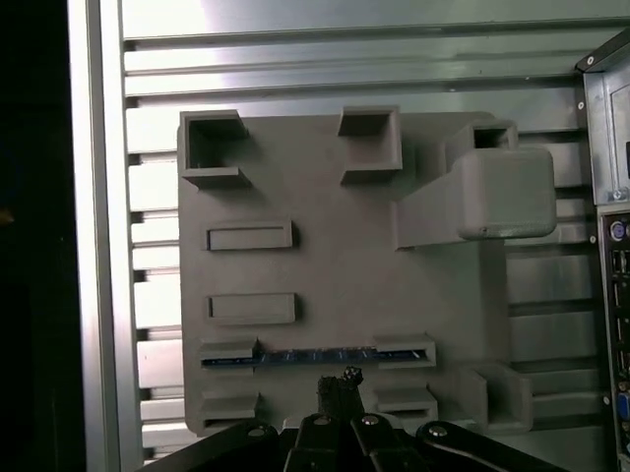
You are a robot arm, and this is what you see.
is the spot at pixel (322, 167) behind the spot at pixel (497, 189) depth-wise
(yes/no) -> yes
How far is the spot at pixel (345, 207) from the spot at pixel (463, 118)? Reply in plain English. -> ~10.3 cm
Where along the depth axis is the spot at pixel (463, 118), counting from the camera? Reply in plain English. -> 26.6 cm from the camera.
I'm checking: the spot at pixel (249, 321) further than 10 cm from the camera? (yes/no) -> yes
